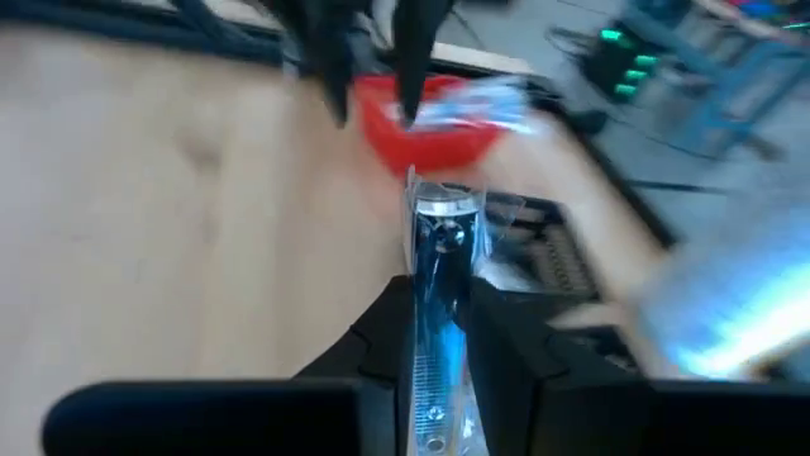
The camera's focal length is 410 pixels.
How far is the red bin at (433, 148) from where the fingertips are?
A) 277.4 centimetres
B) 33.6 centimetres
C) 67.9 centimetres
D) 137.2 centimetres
B)
